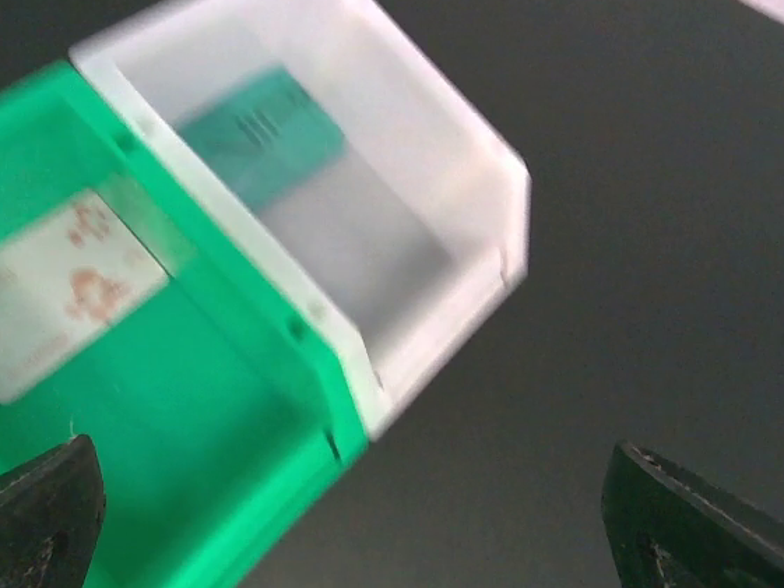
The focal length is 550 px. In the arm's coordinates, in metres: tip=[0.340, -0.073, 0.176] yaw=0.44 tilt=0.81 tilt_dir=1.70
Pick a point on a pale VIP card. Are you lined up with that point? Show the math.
Pale VIP card: pixel (16, 314)
Where the gripper would land if lowered straight down: (247, 465)
Error right in the image ≈ -0.101 m
Error up in the image ≈ 0.061 m
Image right, in the arm's axes = (cos(yaw), sin(yaw)) = (cos(0.44), sin(0.44)) = (0.905, 0.426)
Image up, in the arm's axes = (-sin(yaw), cos(yaw)) = (-0.426, 0.905)
Move = error right × image right + error up × image up = -0.101 × (0.905, 0.426) + 0.061 × (-0.426, 0.905) = (-0.117, 0.012) m
New position = tip + move = (0.340, -0.073) + (-0.117, 0.012) = (0.223, -0.061) m
Distance to move = √((-0.117)² + 0.012²) = 0.118 m
Lined up (within 0.02 m)? 0.118 ≥ 0.02, so no
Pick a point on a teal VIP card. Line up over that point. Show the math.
Teal VIP card: pixel (267, 137)
Where the gripper would land if lowered straight down: (247, 465)
Error right in the image ≈ 0.001 m
Error up in the image ≈ 0.161 m
Image right, in the arm's axes = (cos(yaw), sin(yaw)) = (cos(0.44), sin(0.44)) = (0.905, 0.426)
Image up, in the arm's axes = (-sin(yaw), cos(yaw)) = (-0.426, 0.905)
Move = error right × image right + error up × image up = 0.001 × (0.905, 0.426) + 0.161 × (-0.426, 0.905) = (-0.068, 0.146) m
New position = tip + move = (0.340, -0.073) + (-0.068, 0.146) = (0.272, 0.073) m
Distance to move = √((-0.068)² + 0.146²) = 0.161 m
Lined up before moving (within 0.02 m)? 0.161 ≥ 0.02, so no
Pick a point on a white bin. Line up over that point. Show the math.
White bin: pixel (394, 246)
Where the gripper would land if lowered straight down: (247, 465)
Error right in the image ≈ 0.073 m
Error up in the image ≈ 0.113 m
Image right, in the arm's axes = (cos(yaw), sin(yaw)) = (cos(0.44), sin(0.44)) = (0.905, 0.426)
Image up, in the arm's axes = (-sin(yaw), cos(yaw)) = (-0.426, 0.905)
Move = error right × image right + error up × image up = 0.073 × (0.905, 0.426) + 0.113 × (-0.426, 0.905) = (0.018, 0.133) m
New position = tip + move = (0.340, -0.073) + (0.018, 0.133) = (0.358, 0.060) m
Distance to move = √(0.018² + 0.133²) = 0.134 m
Lined up before moving (within 0.02 m)? 0.134 ≥ 0.02, so no
